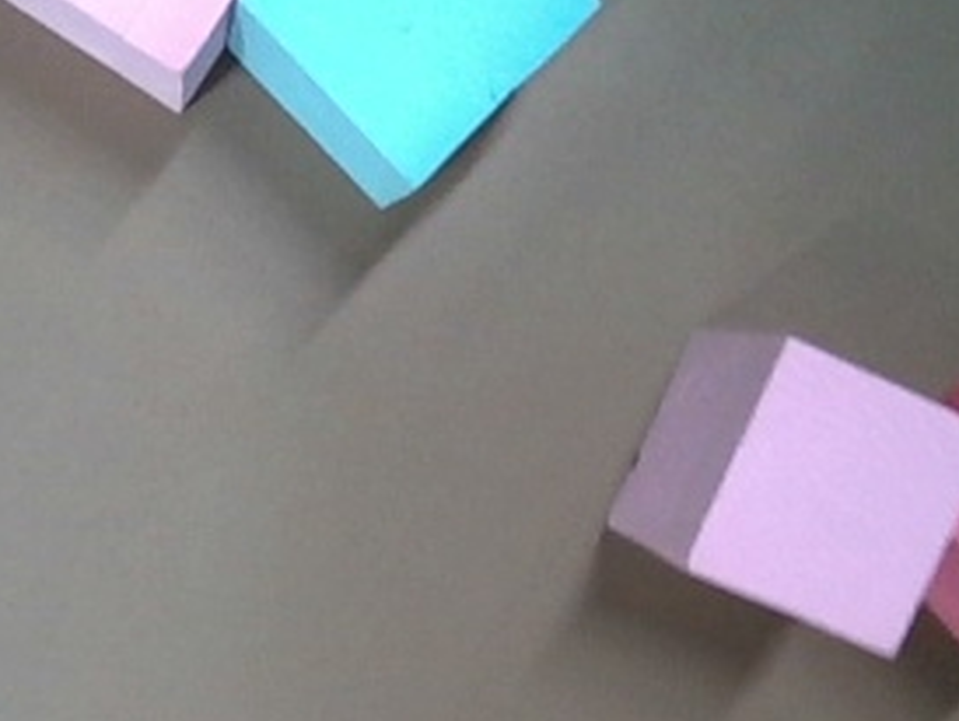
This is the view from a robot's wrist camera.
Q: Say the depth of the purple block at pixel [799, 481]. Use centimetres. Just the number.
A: 32.2
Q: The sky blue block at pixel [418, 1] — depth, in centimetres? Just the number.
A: 30.1
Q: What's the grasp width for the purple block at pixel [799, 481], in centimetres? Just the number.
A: 8.0
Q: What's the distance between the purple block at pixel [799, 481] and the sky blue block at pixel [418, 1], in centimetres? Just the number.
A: 14.2
